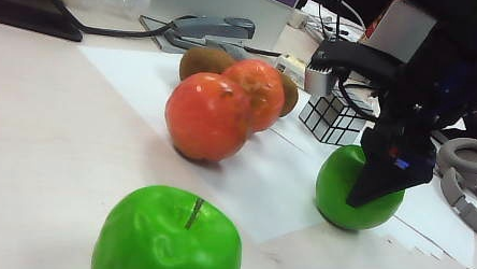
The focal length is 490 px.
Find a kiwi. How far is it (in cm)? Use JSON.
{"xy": [200, 58], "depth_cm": 53.8}
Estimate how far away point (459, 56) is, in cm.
36.4
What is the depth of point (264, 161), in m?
0.508
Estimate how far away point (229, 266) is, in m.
0.259
